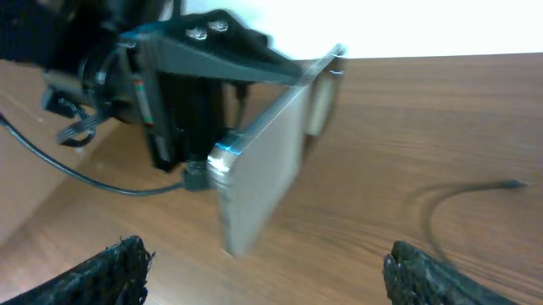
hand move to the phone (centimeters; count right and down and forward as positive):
[-0.6, -1.7, 3.8]
